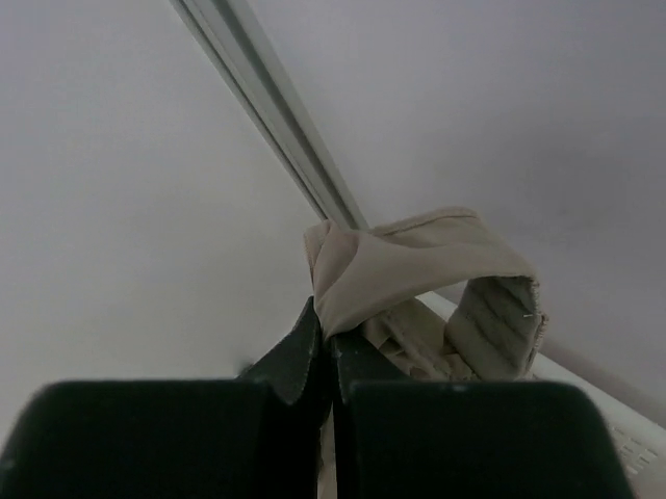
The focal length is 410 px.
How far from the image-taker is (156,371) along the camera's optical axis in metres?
0.32

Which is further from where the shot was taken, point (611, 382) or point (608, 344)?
point (611, 382)

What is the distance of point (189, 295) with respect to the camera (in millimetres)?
312

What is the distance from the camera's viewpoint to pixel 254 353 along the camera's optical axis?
401 millimetres

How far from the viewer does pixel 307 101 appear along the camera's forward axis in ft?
0.81

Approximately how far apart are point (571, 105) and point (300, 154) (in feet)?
0.66

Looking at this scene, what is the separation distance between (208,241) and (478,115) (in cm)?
21.0

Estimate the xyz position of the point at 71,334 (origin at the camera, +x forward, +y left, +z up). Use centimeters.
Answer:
(25.9, 16.7, -5.4)

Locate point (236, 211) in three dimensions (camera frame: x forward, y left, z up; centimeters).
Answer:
(30.5, 7.1, 2.9)

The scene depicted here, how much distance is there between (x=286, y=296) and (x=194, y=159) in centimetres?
17.5

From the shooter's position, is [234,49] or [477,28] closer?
[477,28]

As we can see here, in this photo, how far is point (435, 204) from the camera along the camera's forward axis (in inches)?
9.62

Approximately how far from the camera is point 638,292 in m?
0.18

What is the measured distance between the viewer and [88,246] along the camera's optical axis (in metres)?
0.24

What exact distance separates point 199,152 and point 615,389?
32.4cm

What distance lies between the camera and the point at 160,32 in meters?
0.21

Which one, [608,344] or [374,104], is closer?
[374,104]
